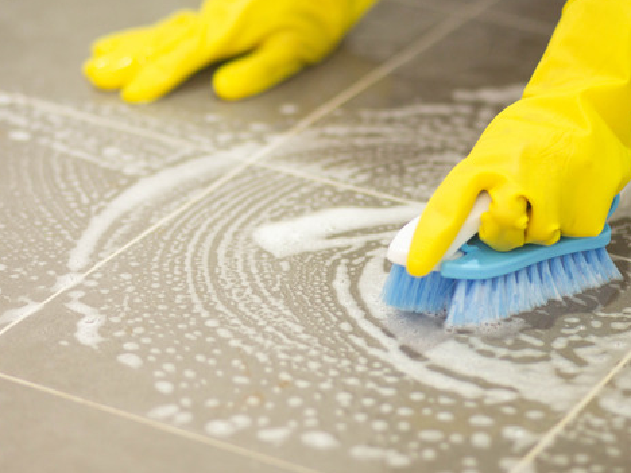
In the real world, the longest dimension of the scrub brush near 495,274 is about 15 cm.
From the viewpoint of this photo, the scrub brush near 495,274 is 114 cm away.
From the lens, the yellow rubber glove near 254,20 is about 144 cm away.
